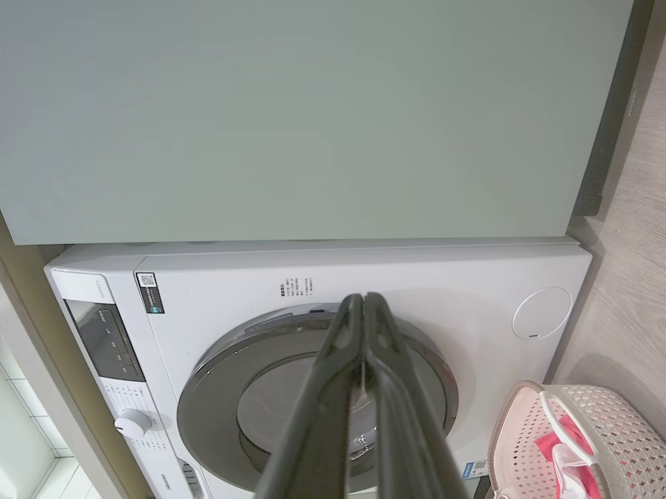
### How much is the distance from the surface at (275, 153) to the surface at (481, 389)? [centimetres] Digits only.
57.7

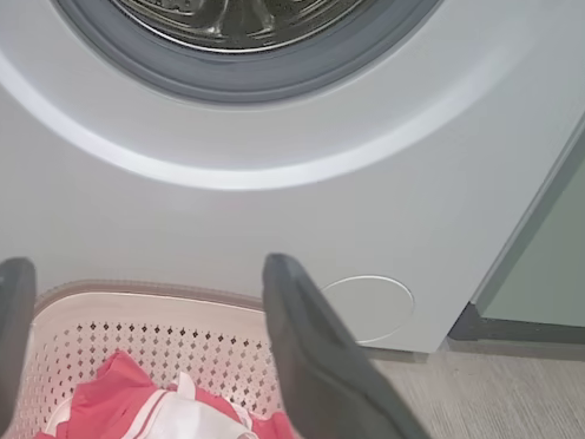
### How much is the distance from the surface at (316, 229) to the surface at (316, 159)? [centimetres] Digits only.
7.4

